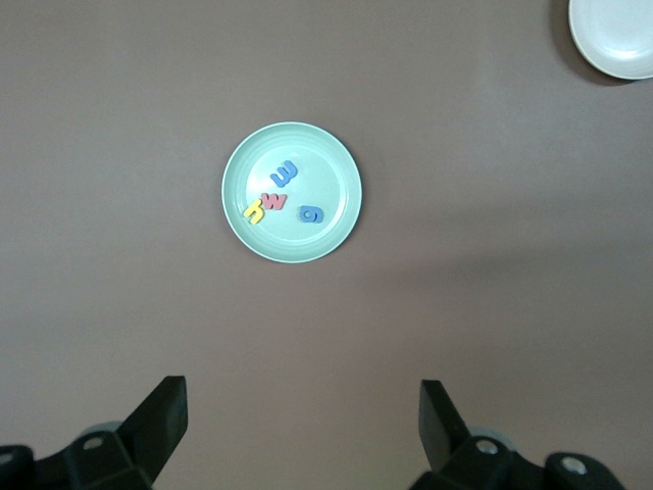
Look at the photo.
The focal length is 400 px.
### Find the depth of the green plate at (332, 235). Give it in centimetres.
58.2 centimetres

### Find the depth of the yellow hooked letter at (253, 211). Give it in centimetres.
58.1 centimetres

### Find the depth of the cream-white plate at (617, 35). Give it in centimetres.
55.3 centimetres

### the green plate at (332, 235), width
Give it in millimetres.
200 millimetres

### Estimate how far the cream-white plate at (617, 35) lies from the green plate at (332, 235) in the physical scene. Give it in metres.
0.491 metres

